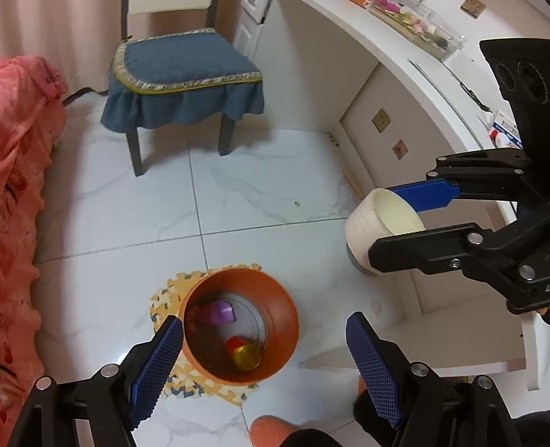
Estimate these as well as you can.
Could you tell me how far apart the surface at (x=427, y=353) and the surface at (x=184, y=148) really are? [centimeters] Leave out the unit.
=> 104.9
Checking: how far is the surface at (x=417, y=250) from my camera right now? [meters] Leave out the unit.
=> 0.092
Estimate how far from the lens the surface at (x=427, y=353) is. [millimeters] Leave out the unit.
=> 368
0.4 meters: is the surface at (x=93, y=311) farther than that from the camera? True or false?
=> True.
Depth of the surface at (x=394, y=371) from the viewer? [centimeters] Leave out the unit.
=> 6.9
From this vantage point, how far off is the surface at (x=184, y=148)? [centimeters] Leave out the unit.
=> 97.1
